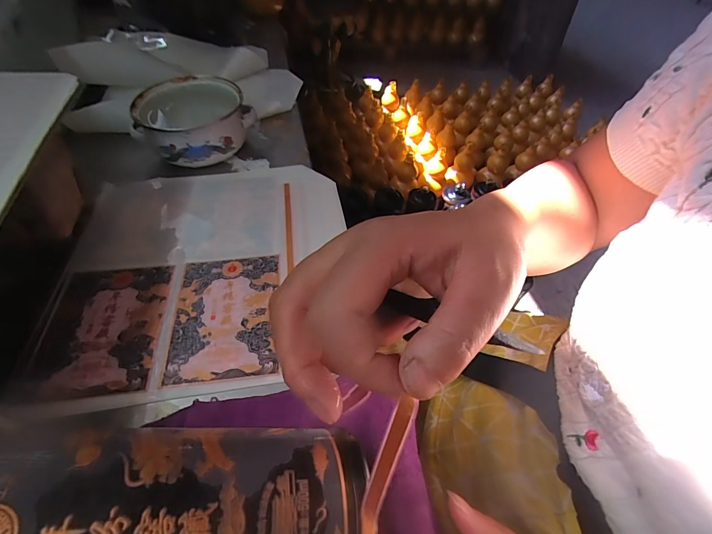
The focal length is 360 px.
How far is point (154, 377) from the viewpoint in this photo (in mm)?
298

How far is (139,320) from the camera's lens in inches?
13.11

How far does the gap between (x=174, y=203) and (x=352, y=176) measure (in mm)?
807

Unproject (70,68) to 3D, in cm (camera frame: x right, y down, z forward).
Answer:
(-40.1, -27.9, 50.9)

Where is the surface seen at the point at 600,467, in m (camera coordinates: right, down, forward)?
(0.141, 0.115, 0.209)

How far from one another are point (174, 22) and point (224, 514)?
102.4 cm

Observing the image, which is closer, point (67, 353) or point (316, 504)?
point (316, 504)

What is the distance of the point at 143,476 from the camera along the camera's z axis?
0.455ft

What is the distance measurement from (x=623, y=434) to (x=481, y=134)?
1220 millimetres

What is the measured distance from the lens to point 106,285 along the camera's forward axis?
355mm

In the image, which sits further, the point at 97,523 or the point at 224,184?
the point at 224,184

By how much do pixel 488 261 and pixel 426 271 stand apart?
0.027 meters

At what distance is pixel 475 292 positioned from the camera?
0.472 feet

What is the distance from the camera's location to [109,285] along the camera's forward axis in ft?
1.168

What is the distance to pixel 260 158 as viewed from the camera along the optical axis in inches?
19.60

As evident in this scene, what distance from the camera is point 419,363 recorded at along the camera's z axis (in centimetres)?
13.3

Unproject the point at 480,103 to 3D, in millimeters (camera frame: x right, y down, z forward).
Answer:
(487, -644, 1427)

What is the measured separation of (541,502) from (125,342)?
0.350m

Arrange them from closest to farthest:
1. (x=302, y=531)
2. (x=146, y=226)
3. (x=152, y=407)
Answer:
(x=302, y=531) < (x=152, y=407) < (x=146, y=226)

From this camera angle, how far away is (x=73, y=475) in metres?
0.132

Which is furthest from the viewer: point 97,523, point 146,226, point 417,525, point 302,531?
point 146,226

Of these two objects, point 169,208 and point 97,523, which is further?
point 169,208

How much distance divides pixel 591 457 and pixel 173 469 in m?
0.226
